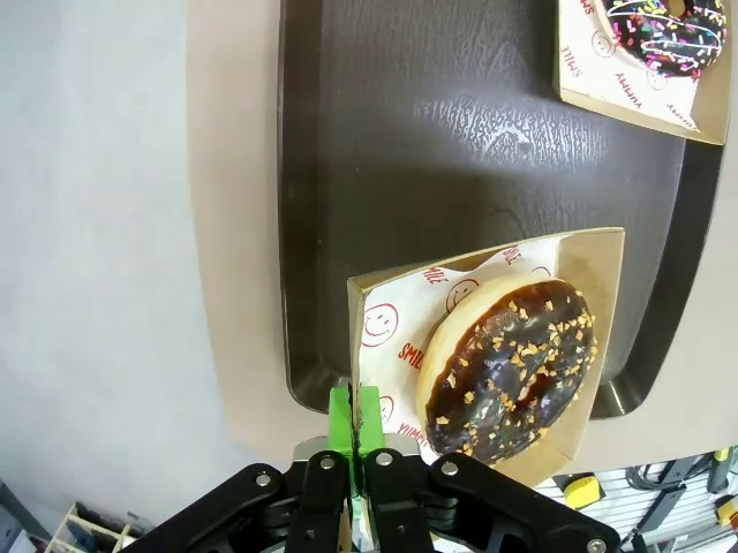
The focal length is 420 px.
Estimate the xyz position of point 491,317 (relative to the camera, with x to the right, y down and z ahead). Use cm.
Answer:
(4.5, 1.3, 14.6)

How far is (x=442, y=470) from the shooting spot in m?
0.094

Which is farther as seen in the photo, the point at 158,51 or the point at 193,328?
the point at 193,328

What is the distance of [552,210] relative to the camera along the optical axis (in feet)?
0.809

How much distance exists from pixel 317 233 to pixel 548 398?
0.170m

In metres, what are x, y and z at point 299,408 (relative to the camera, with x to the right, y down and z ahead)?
(-0.057, 0.105, 0.330)

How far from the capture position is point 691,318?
27.6 cm

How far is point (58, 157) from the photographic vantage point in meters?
1.104

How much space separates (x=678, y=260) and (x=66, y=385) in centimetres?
218.6

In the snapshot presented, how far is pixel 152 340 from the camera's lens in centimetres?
140.2

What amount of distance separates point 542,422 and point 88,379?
1.940m

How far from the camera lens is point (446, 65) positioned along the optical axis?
0.709ft

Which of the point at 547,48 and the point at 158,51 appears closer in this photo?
the point at 547,48

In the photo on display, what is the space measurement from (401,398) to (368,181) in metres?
0.137

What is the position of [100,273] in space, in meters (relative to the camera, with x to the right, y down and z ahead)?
(-0.964, -0.029, 1.293)

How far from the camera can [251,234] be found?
0.892 ft

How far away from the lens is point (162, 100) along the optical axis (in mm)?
1027

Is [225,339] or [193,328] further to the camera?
[193,328]

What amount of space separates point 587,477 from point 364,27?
65.7 centimetres

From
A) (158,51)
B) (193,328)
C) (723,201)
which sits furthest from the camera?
(193,328)

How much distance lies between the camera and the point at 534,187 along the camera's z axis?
24.1 centimetres

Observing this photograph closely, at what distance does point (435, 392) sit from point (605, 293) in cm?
9.8

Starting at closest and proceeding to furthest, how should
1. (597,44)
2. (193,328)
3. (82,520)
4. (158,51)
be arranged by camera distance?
(597,44) < (158,51) < (193,328) < (82,520)
